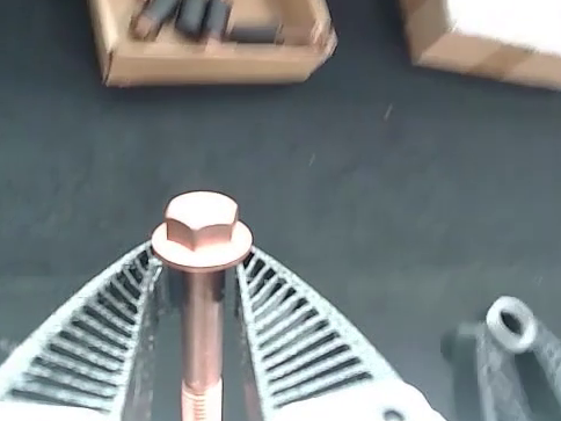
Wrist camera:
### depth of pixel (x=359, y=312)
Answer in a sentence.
The camera is 14.1 in from pixel (x=359, y=312).

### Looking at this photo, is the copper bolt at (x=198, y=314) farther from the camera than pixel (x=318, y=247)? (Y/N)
N

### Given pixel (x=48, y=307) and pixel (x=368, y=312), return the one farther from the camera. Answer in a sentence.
Pixel (x=368, y=312) is more distant.

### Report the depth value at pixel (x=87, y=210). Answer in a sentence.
Pixel (x=87, y=210) sits about 11.5 in away.

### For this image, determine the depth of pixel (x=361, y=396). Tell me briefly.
3.3 in, roughly.

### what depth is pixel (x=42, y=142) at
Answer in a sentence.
I'd say 11.4 in.

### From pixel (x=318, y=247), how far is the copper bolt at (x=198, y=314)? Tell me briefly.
Around 9.3 in.

